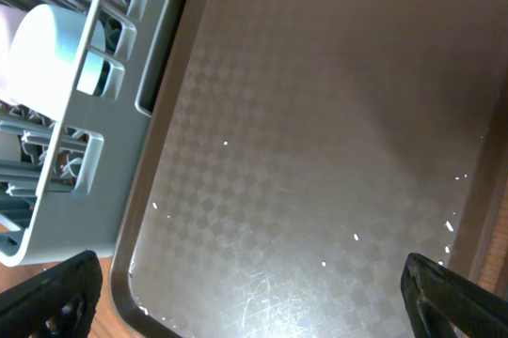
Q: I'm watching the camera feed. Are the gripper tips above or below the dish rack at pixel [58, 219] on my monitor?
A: below
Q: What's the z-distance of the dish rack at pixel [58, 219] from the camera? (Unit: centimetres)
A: approx. 27.2 cm
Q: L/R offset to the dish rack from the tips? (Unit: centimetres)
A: 17.0 cm left
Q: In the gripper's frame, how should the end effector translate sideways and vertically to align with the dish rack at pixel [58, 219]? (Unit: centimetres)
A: 17.0 cm left / 8.4 cm down
